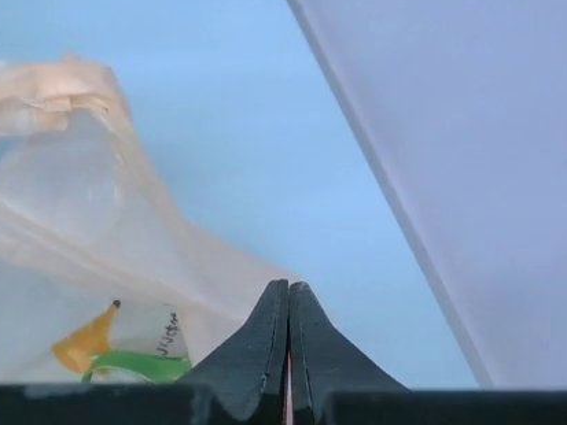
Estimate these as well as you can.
In camera coordinates, point <418, 333> has a depth of 53 centimeters.
From the viewpoint of this photo, point <490, 225> is 52 centimeters away.
Looking at point <83, 4> and point <321, 384>, the camera sits closer to point <321, 384>.
Measured point to point, point <490, 225> and point <83, 4> are 46 centimeters apart.
Point <479, 311> lies at roughly 54 centimeters from the camera.
From the lens, point <431, 100> is about 55 centimeters away.
The camera is separated from point <445, 233> by 56 centimeters.
